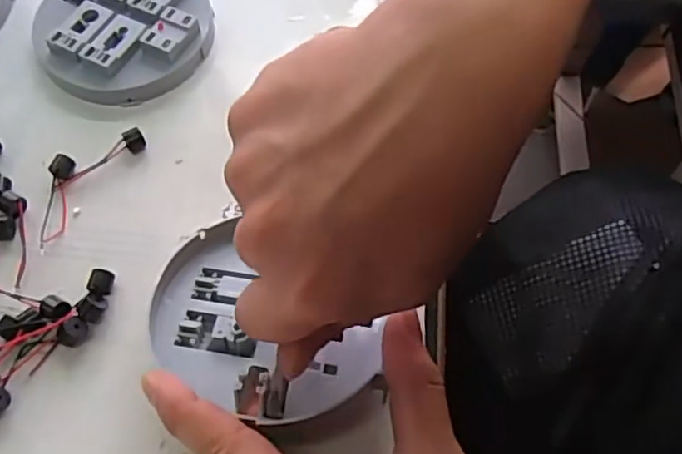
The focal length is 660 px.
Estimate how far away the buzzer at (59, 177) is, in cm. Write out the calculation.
Opposite edges: (75, 161), (39, 248)
Real span: about 4.8 cm
Span in pixels = sqrt((75 - 39)^2 + (248 - 161)^2) = 94 px
Depth = focal length * real span / span in pixels = 660 * 4.8 / 94 = 33.7 cm
